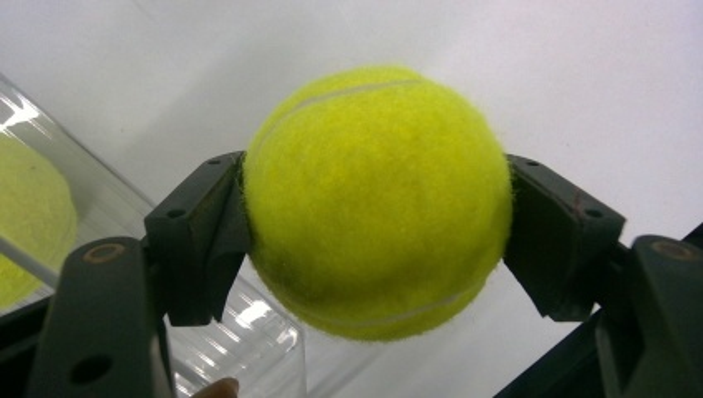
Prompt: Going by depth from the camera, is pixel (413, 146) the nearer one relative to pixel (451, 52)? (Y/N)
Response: Y

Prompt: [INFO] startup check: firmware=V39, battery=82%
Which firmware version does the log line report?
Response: The log line reports firmware version V39.

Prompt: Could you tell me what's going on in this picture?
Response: A dark gripper is holding a yellow-green tennis ball above a white surface, with a clear plastic container holding another yellow-green ball at the left.

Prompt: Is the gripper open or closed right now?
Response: Closed around a ball

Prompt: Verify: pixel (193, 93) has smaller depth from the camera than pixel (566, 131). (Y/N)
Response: Y

